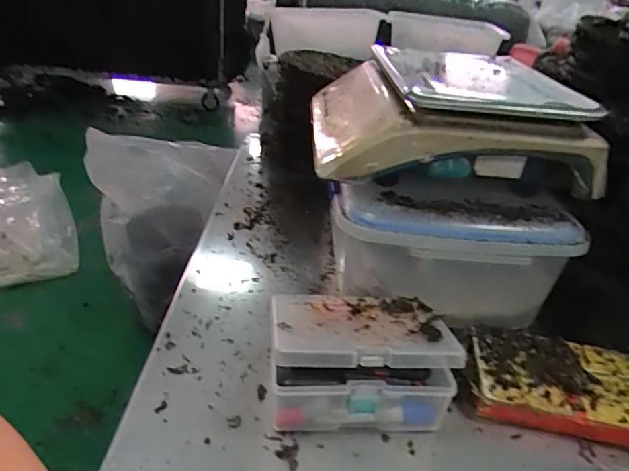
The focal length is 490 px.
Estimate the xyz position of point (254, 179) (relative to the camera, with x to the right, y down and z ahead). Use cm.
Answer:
(-12.8, -12.0, 104.1)

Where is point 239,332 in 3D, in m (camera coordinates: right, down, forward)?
(-0.094, 0.122, 0.611)

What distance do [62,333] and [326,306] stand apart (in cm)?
132.4

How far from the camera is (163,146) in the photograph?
127.4 cm

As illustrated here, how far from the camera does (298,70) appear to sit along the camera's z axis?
1.001 m

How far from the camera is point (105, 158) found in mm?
1474

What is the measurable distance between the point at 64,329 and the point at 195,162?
70.9 centimetres

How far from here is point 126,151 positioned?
137.6 centimetres

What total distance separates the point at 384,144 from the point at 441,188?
0.334ft

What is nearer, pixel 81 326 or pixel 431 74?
pixel 431 74

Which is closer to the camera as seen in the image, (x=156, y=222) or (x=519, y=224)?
(x=519, y=224)

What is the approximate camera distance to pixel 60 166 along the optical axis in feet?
8.123

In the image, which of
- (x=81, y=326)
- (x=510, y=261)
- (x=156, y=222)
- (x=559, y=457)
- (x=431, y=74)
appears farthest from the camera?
(x=81, y=326)

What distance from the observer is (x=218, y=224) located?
0.862m

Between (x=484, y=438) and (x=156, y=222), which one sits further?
(x=156, y=222)

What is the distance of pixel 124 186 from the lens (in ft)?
4.854

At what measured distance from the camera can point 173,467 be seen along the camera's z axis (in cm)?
44.4

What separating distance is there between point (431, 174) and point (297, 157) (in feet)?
1.684

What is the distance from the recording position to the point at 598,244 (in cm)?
73.2

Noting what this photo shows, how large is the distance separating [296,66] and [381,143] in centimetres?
54.2

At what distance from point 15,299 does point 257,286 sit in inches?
53.19

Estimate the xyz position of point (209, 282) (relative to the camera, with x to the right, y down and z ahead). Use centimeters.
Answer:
(-15.1, 6.7, 69.8)

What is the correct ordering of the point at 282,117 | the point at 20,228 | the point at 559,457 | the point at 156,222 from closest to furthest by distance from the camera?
the point at 559,457, the point at 282,117, the point at 156,222, the point at 20,228
